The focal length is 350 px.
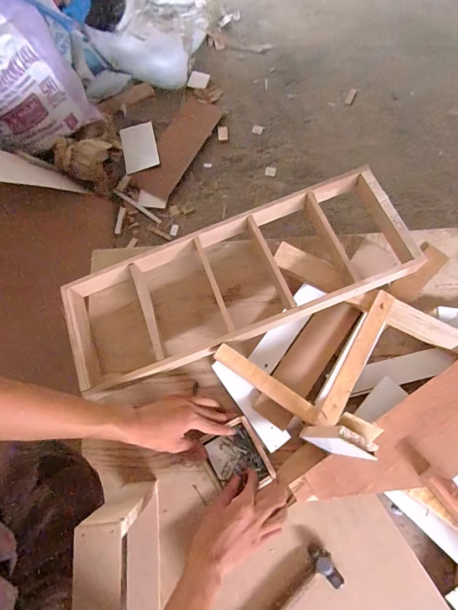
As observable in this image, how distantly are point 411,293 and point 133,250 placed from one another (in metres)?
0.56

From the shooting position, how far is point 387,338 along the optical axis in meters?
0.65

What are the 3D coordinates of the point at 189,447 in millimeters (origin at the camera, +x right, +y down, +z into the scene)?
(-62, 224, 546)

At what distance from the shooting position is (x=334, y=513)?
0.54m

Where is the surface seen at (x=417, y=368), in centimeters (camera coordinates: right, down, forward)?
(33.1, 11.2, 61.3)

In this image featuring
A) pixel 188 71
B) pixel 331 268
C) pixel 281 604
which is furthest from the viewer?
pixel 188 71

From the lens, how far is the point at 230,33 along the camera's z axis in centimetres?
188.0

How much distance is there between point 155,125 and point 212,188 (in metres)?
0.49

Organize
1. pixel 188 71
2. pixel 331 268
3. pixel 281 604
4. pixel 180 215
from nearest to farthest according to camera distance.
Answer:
pixel 281 604, pixel 331 268, pixel 180 215, pixel 188 71

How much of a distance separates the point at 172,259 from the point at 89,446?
362 millimetres

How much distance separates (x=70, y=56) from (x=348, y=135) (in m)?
1.35

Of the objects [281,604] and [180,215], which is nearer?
[281,604]

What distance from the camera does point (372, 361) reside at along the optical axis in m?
0.64

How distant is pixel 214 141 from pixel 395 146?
0.88 m

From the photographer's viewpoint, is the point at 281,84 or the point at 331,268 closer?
the point at 331,268

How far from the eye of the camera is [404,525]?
56.8 cm

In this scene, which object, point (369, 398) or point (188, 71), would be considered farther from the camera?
point (188, 71)

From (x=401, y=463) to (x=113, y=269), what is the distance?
22.42 inches

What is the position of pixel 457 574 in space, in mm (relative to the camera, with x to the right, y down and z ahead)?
(340, 402, 520)

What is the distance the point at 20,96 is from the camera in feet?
4.58

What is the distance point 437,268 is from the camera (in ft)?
2.25

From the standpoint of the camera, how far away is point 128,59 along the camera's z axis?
1.63m

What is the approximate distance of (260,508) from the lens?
483 millimetres
